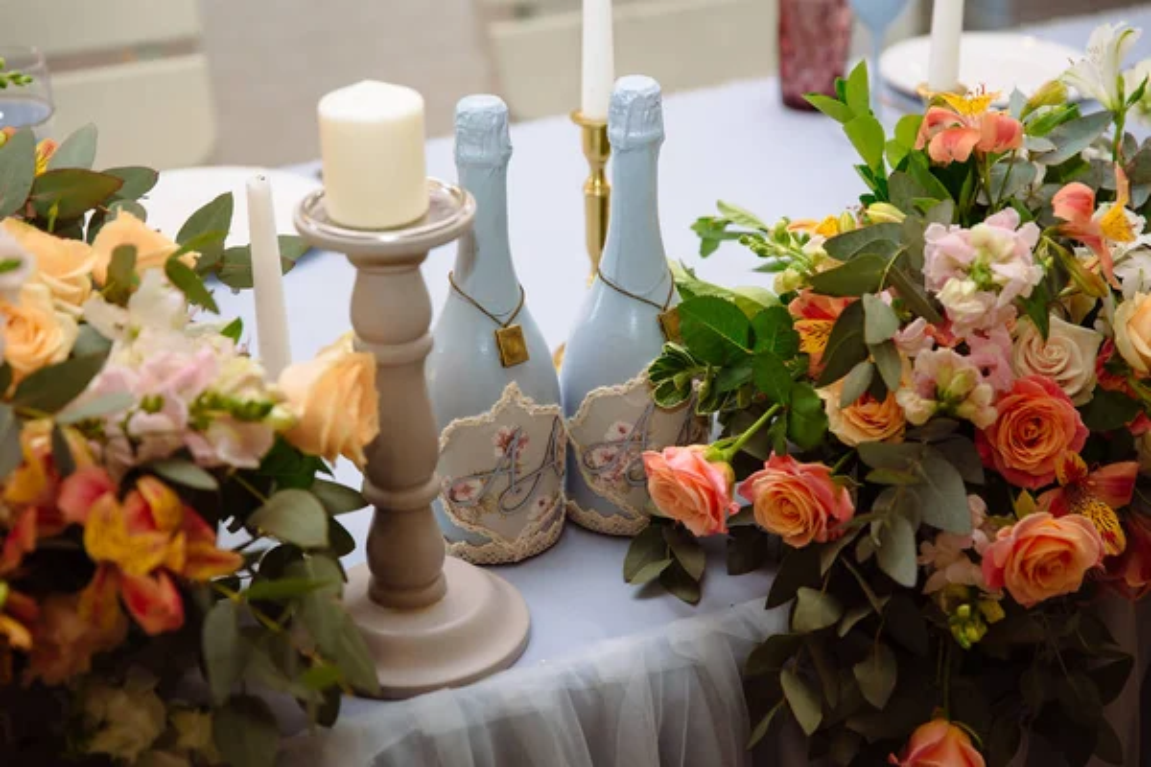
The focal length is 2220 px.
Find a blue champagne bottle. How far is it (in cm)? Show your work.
Position in the image: (493, 376)
Endpoints: (478, 96), (505, 560)
Size in pixels = sqrt((505 - 478)^2 + (560 - 96)^2) = 465 px
True size: about 29.6 cm
Depth = focal length * true size / size in pixels = 2220 * 29.6 / 465 = 141.3 cm
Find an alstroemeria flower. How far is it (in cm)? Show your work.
Position in the image: (142, 549)
Endpoints: (73, 474), (183, 624)
Size in pixels = sqrt((183 - 73)^2 + (624 - 474)^2) = 186 px
True size: about 9.6 cm
Depth = focal length * true size / size in pixels = 2220 * 9.6 / 186 = 114.6 cm
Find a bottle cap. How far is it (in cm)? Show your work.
Position in the image: (635, 112)
Endpoints: (630, 148), (641, 75)
Size in pixels = sqrt((641 - 630)^2 + (148 - 75)^2) = 74 px
True size: about 4.7 cm
Depth = focal length * true size / size in pixels = 2220 * 4.7 / 74 = 141.0 cm
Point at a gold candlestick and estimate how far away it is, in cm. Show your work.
Position in the image: (595, 185)
Endpoints: (593, 119), (593, 273)
Size in pixels = 273 - 119 = 154 px
True size: about 11.3 cm
Depth = focal length * true size / size in pixels = 2220 * 11.3 / 154 = 162.9 cm
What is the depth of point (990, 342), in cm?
135.2
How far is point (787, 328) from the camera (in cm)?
139.7
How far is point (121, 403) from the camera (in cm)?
115.1
